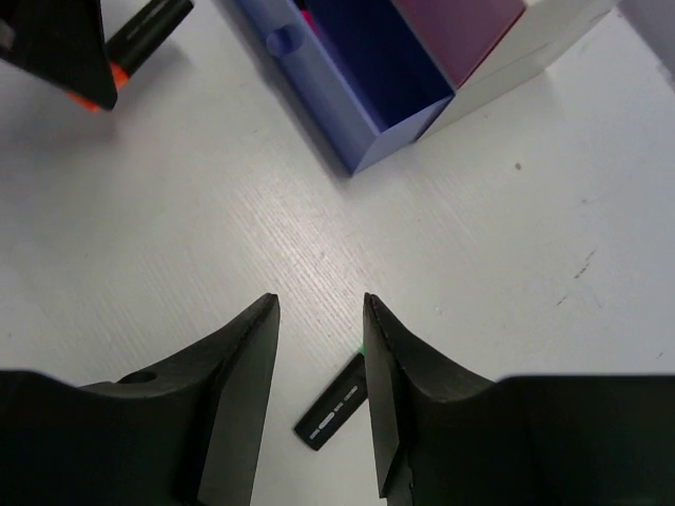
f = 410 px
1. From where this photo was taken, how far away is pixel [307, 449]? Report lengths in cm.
Pixel [307, 449] sits 30 centimeters from the camera.
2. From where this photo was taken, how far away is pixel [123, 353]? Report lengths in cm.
Pixel [123, 353] sits 29 centimeters from the camera.
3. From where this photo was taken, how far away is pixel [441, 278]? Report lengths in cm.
Pixel [441, 278] sits 34 centimeters from the camera.
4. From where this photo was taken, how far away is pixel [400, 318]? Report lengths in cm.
Pixel [400, 318] sits 33 centimeters from the camera.
